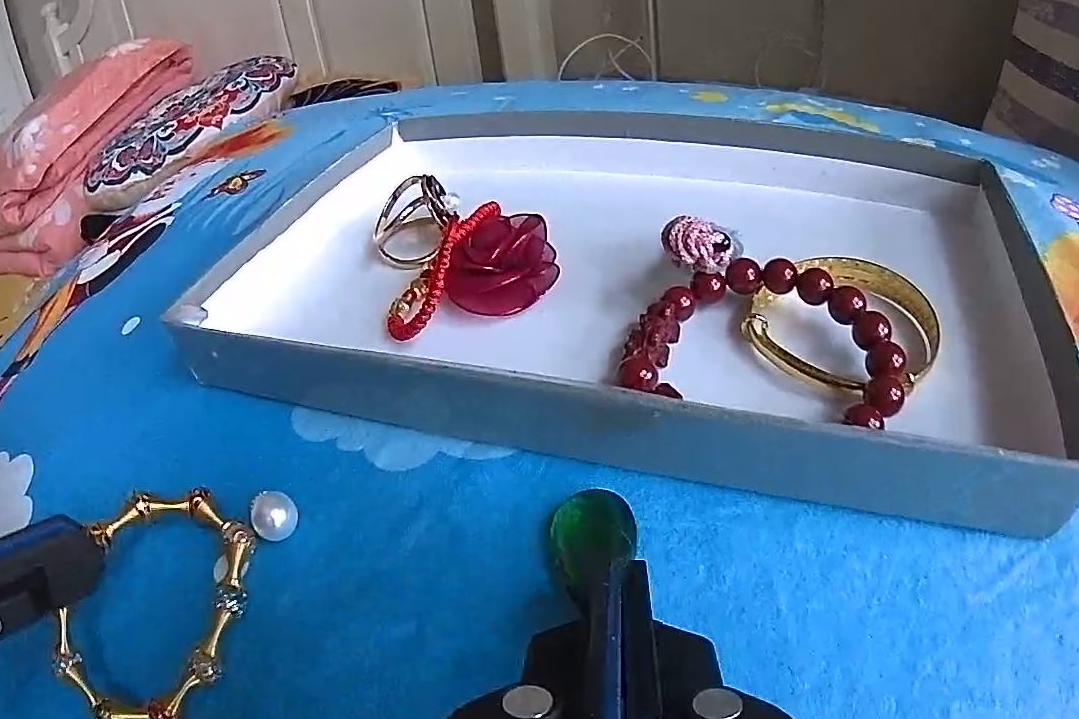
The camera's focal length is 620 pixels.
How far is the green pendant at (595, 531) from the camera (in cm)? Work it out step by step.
Actual size ≈ 2.2 cm
Edges: (553, 560), (629, 508)
Apparent size = √((629 - 553)² + (560 - 508)²) = 92 px
Depth = focal length · actual size / apparent size = 620 · 2.2 / 92 = 14.8 cm
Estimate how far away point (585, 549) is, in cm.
14.2
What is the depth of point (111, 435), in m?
0.192
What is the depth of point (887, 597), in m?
0.133
